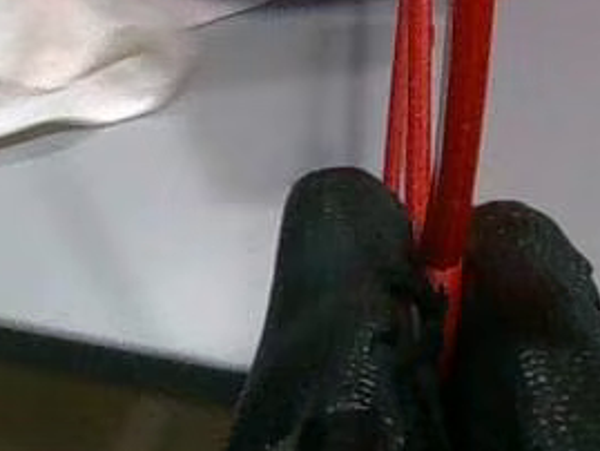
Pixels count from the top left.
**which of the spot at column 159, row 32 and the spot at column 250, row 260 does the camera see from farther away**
The spot at column 159, row 32

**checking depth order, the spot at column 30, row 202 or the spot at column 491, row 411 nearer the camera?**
The spot at column 491, row 411

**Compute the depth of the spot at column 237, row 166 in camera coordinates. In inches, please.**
~9.8 inches

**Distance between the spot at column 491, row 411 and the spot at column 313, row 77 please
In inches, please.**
~8.7 inches

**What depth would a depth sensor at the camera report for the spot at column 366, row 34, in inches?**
~11.5 inches

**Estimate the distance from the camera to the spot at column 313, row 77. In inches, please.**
~10.9 inches

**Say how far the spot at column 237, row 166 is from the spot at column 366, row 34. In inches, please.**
~3.0 inches

